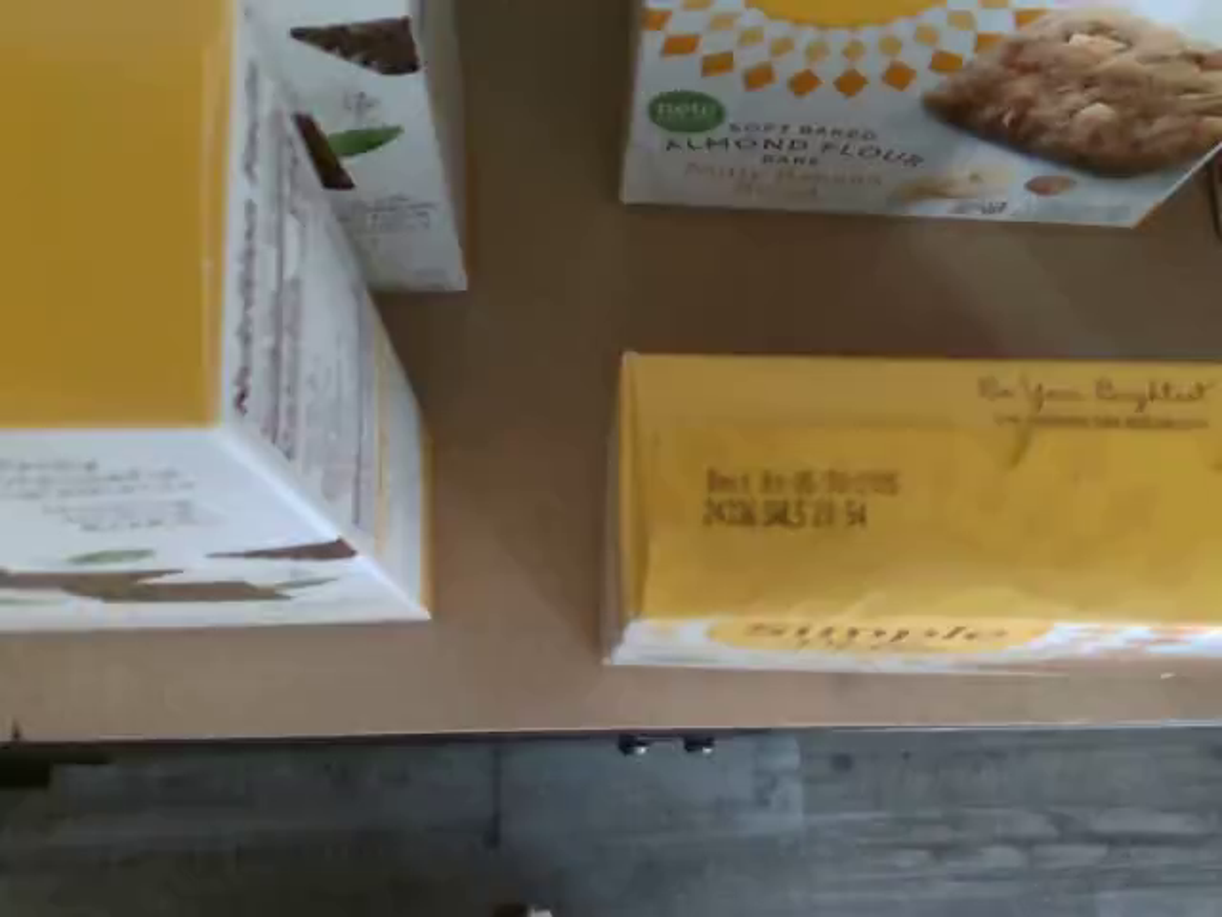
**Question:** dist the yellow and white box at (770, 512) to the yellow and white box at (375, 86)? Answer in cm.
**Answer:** ~11.8 centimetres

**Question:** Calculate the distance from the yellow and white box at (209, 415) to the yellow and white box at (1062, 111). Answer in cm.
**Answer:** They're about 23.9 centimetres apart.

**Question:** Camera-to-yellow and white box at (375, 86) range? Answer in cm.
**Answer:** 22.7 centimetres.

